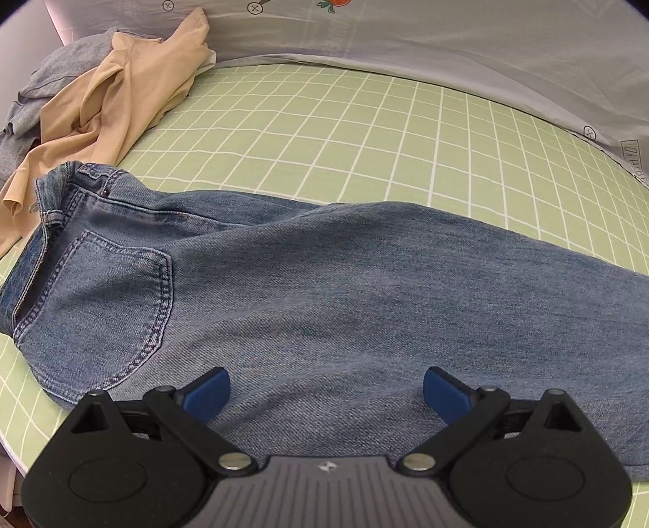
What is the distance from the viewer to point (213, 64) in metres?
0.43

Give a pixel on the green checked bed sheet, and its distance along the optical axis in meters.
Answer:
[369,131], 0.326 meters

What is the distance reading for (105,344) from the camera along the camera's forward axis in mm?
167

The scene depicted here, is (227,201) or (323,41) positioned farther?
(323,41)

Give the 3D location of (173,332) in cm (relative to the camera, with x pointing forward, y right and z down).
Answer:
(17.3, -9.3, 4.0)

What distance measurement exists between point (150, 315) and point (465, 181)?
29.5 cm

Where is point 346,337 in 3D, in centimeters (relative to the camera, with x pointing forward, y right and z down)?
(17.6, 1.3, 4.2)

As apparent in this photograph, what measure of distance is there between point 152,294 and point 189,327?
3.7 cm

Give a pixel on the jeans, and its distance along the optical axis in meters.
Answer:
[327,294], 0.189 meters

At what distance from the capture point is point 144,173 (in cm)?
31.0

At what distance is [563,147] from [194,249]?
48.3cm

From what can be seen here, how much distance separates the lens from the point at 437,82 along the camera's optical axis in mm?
398

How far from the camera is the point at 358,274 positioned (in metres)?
0.20

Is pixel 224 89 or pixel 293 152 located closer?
pixel 293 152

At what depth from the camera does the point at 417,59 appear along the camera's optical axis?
39.9 cm

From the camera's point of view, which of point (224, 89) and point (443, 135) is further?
point (224, 89)

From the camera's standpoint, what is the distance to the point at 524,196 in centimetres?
27.5

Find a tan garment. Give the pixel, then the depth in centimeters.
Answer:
(119, 102), 30.4 centimeters

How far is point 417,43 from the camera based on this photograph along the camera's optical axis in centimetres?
38.2

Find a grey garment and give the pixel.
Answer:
(40,89)

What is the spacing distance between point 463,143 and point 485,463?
349 mm
